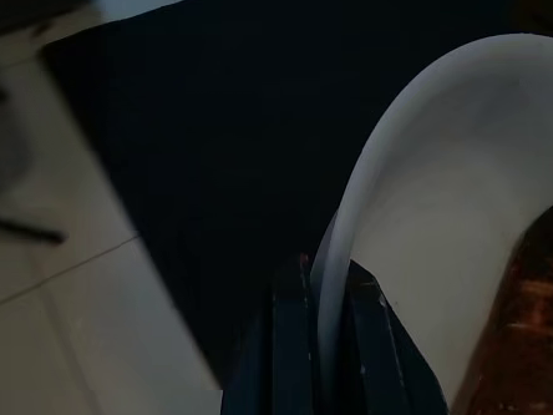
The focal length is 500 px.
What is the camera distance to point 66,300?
2.685 ft

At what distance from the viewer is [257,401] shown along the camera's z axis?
0.218ft

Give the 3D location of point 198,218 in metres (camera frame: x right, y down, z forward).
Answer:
(-0.138, 0.020, 0.888)

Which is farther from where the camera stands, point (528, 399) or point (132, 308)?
point (132, 308)

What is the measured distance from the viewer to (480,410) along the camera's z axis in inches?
4.84

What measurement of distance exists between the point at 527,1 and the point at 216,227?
810mm

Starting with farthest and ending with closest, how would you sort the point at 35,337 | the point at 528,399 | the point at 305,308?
the point at 35,337
the point at 528,399
the point at 305,308

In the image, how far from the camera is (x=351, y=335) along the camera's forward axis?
7.6cm

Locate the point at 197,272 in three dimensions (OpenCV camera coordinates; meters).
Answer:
(-0.133, 0.109, 0.842)

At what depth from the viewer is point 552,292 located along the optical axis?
0.139m

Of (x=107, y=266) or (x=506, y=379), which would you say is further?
(x=107, y=266)

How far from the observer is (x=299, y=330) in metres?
0.075

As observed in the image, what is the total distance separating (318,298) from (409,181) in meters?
0.057

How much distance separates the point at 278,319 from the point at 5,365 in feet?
2.815

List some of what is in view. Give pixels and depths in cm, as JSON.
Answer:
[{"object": "vegetable", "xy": [524, 348], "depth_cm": 13.0}]

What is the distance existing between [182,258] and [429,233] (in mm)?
751

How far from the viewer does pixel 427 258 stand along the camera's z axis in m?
0.132

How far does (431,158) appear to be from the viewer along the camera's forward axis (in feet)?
0.421
